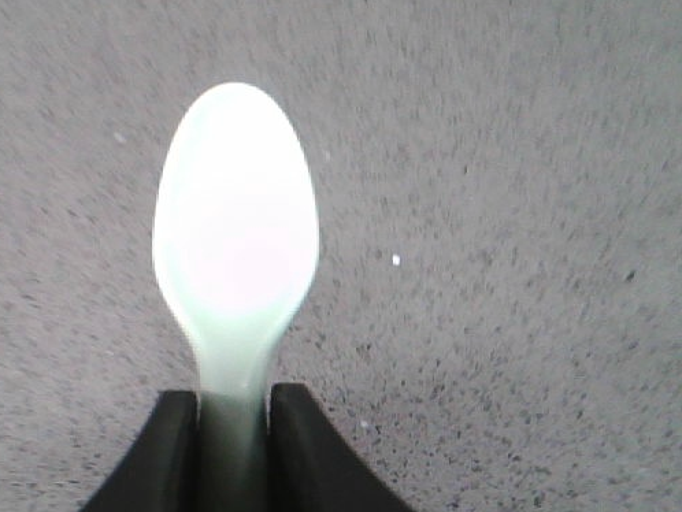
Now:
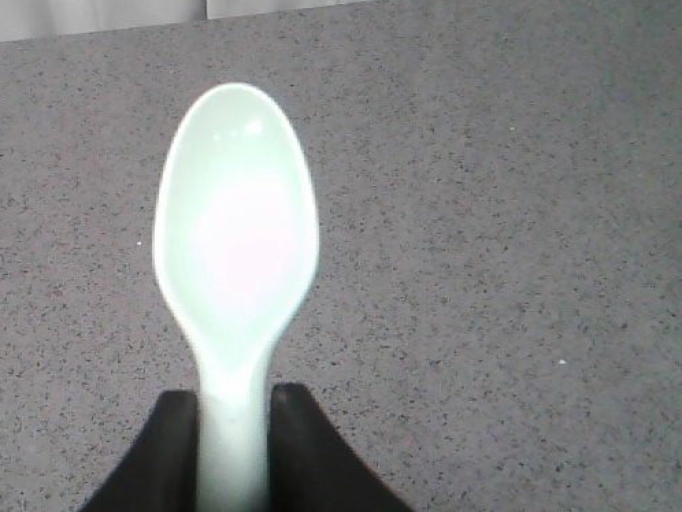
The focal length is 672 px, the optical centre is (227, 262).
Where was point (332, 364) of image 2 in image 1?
hidden
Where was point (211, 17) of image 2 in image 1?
out of view
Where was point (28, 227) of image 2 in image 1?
out of view
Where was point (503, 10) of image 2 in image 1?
out of view
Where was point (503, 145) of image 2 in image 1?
[462, 21]
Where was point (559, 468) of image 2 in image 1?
[539, 500]
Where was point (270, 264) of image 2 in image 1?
moved
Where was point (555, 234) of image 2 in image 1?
[533, 146]
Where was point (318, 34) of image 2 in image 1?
out of view
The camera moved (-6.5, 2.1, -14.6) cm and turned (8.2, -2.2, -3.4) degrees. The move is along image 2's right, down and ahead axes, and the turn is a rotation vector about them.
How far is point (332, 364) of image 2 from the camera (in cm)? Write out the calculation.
Same point in image 1: hidden, so can't triangulate
Depth ~ 44.4 cm
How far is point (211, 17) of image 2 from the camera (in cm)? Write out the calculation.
Same point in image 1: out of view, so can't triangulate
Depth ~ 67.8 cm
